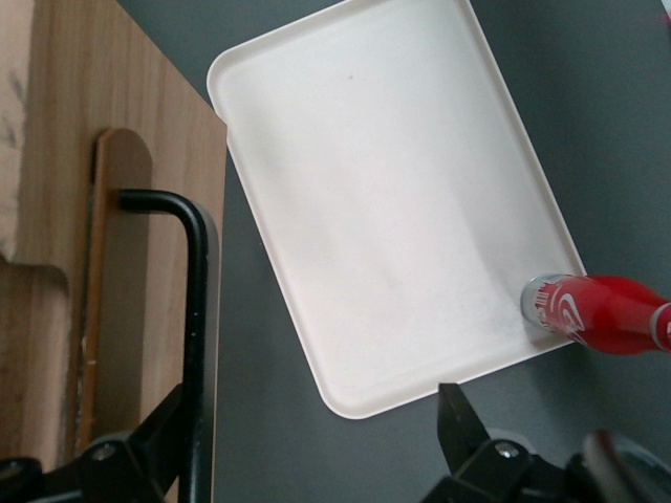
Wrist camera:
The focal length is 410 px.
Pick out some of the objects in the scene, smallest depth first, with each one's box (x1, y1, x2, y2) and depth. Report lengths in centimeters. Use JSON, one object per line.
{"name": "red bottle", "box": [521, 275, 671, 354], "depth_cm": 25.2}
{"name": "white plastic tray", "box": [208, 0, 583, 418], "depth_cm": 39.7}

